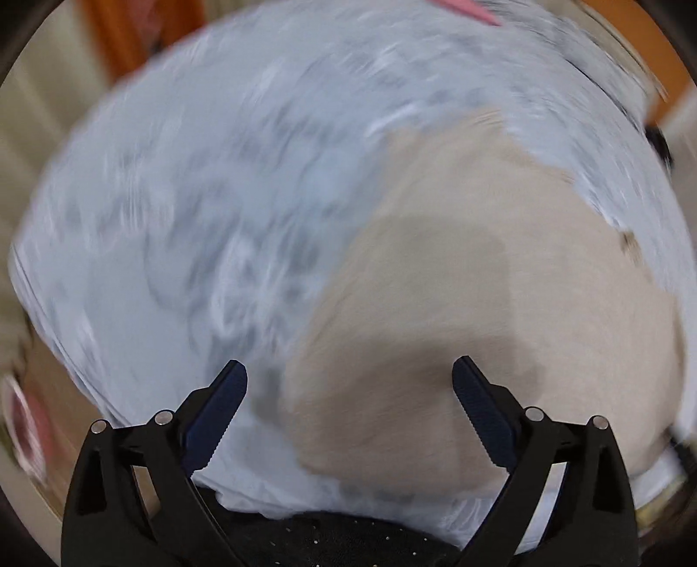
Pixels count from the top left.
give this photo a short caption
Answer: gripper reaching over laid-out laundry
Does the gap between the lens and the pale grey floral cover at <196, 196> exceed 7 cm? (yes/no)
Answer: yes
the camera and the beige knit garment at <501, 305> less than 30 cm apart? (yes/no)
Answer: yes
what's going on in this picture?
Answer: a gripper with two dark fingers is held over a bed with a pale patterned cover, where a beige piece of clothing or cloth is laid out.
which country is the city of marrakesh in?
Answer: morocco
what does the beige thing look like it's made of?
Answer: soft fabric, maybe a knit
